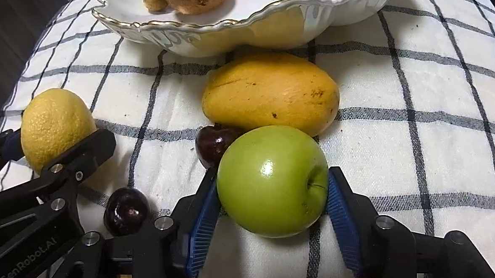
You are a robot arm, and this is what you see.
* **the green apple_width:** 4 centimeters.
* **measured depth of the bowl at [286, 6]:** 10 centimeters.
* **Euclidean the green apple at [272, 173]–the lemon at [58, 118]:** 12 centimeters.
